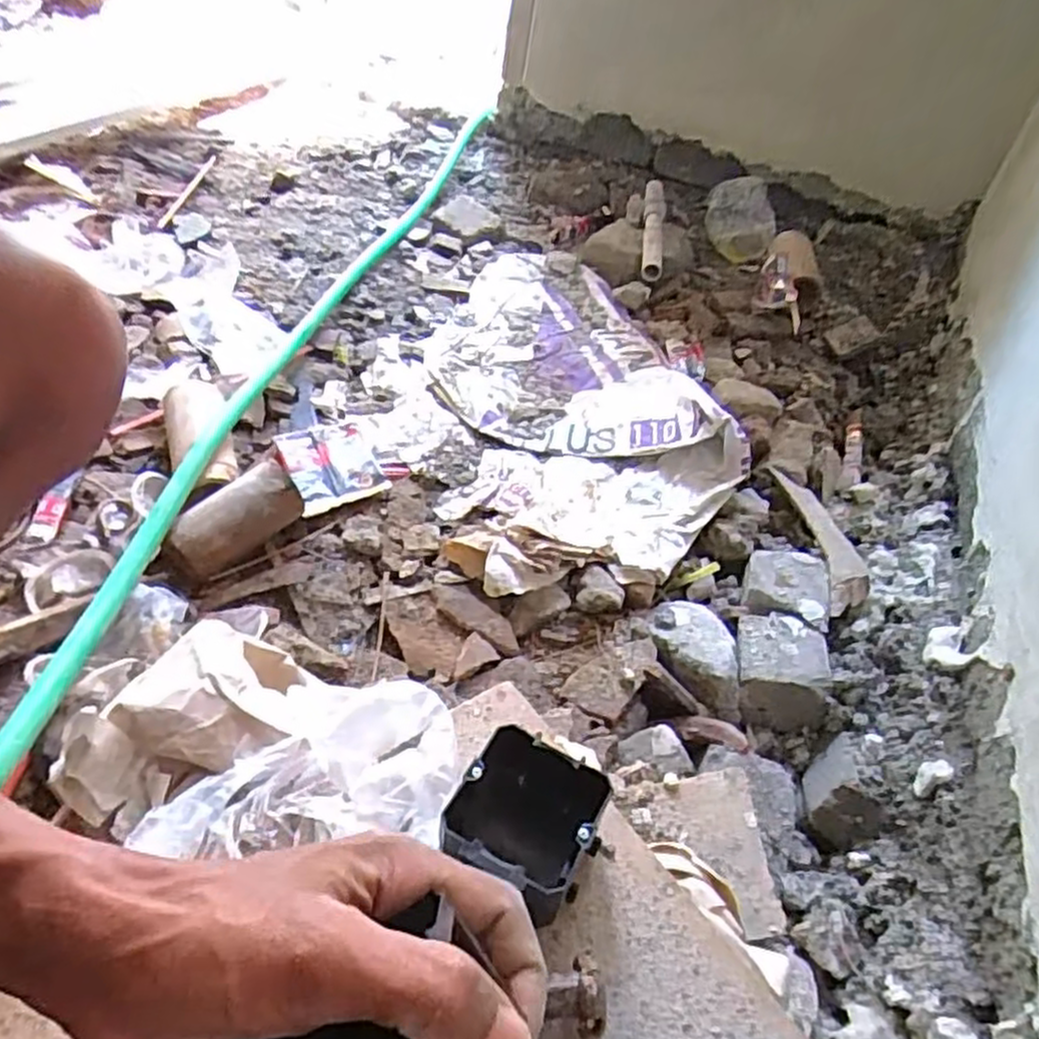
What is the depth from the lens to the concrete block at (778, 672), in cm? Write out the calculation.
Edges: (779, 612), (779, 732)
Actual size across the view: about 10.5 cm
Size in the image = 732 - 612 = 120 px
Focal length: about 760 px
Distance from the camera = focal length * actual size / size in the image = 760 * 10.5 / 120 = 66.5 cm
